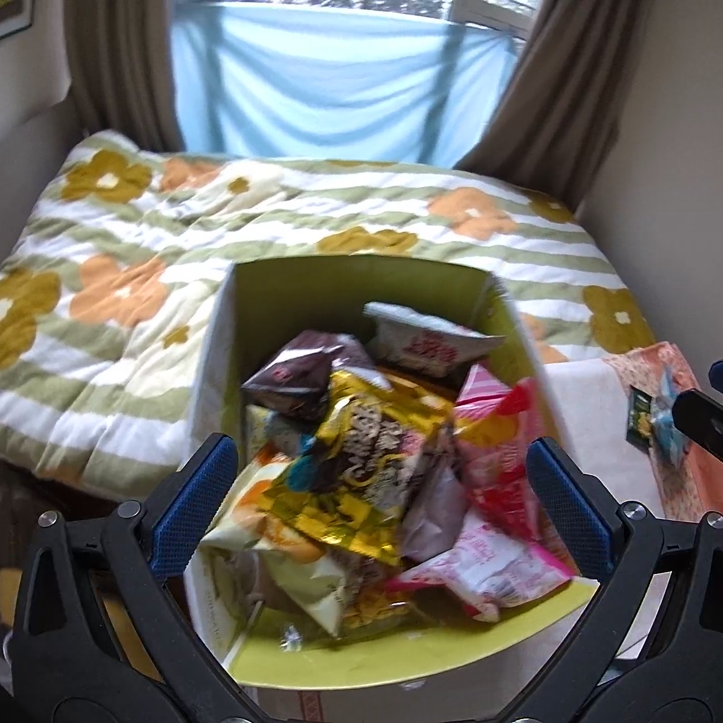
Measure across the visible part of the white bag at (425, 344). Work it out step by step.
True size: about 4.8 cm
Opposite edges: (417, 372), (435, 316)
Size in the image = sqrt((435 - 417)^2 + (372 - 316)^2) = 59 px
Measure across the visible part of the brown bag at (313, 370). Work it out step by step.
True size: about 8.7 cm
Opposite edges: (273, 412), (350, 334)
Size in the image = sqrt((350 - 273)^2 + (412 - 334)^2) = 110 px
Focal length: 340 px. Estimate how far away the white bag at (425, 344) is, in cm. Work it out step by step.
Distance from the camera = focal length * true size / size in the image = 340 * 4.8 / 59 = 27.7 cm
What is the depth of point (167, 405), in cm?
46.1
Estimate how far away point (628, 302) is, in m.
0.827
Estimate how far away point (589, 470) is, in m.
0.331
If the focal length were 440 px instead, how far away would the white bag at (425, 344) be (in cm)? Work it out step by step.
Distance from the camera = focal length * true size / size in the image = 440 * 4.8 / 59 = 35.8 cm
